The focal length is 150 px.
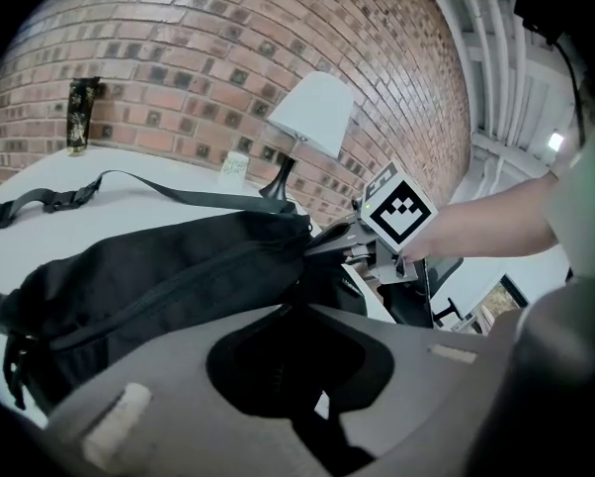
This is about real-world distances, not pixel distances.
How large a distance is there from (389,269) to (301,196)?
0.513 meters

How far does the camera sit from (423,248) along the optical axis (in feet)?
0.523

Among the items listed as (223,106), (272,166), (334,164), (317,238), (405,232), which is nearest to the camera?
(405,232)

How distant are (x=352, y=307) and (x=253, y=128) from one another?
516 mm

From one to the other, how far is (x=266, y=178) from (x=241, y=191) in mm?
165

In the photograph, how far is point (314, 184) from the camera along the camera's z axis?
0.615 m

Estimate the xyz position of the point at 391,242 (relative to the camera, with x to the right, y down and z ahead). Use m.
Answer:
(0.106, 0.006, 0.153)

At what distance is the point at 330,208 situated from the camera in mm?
749

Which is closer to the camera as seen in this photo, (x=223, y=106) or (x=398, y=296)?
(x=223, y=106)

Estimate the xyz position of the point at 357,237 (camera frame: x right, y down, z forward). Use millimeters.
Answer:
(78, -2, 187)

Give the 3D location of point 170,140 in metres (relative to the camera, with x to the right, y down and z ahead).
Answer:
(-0.362, -0.281, 0.295)

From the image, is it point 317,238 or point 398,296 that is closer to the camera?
point 317,238

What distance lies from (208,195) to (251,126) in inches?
11.28

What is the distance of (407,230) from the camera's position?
14.1 cm

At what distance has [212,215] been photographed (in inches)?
9.31

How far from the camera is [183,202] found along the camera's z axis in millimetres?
217

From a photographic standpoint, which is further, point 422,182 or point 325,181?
point 422,182

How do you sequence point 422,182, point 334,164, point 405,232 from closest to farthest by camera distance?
point 405,232 < point 334,164 < point 422,182

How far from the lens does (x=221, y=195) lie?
28.0cm

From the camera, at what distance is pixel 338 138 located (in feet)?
1.107

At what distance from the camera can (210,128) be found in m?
0.328

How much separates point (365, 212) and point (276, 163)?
17.28 inches

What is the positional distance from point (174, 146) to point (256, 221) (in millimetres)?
408
